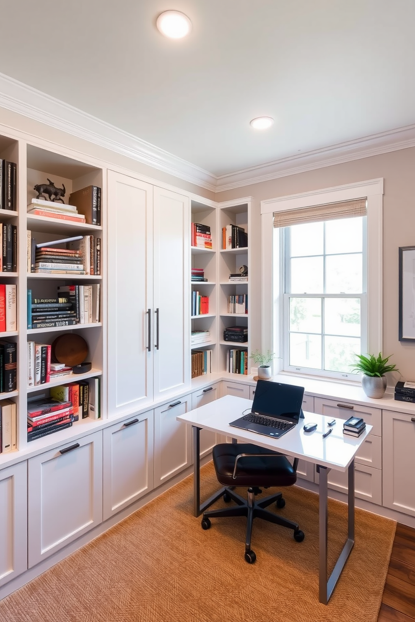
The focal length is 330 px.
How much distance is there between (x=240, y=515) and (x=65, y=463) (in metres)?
1.23

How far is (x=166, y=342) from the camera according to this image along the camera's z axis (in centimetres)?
280

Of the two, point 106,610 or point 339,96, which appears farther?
point 339,96

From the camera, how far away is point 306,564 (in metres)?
1.97

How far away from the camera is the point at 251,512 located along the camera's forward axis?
2.18 m

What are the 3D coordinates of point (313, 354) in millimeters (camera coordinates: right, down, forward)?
(1010, 417, 3172)

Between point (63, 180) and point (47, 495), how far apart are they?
6.96 feet

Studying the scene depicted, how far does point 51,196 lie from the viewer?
7.38 ft

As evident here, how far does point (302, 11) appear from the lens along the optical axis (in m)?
1.41

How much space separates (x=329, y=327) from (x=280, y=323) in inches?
18.4

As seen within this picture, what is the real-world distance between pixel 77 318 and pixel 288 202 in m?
2.11

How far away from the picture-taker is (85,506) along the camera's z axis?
2.16 meters

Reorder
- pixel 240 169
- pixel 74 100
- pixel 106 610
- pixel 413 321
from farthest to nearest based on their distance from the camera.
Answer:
1. pixel 240 169
2. pixel 413 321
3. pixel 74 100
4. pixel 106 610

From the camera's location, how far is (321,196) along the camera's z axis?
9.53ft

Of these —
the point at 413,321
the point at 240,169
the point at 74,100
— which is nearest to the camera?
the point at 74,100

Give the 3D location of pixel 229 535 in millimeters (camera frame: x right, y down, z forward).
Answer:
(150, 1499, 2232)

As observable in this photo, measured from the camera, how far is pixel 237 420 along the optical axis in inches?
87.5

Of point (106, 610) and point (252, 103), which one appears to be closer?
point (106, 610)

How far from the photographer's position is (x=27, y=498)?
1.85 m

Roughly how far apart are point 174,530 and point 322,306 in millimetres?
2185

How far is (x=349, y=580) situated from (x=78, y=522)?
1645mm

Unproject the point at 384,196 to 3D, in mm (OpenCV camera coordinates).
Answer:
(1387, -902, 2619)

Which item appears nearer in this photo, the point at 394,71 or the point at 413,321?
the point at 394,71
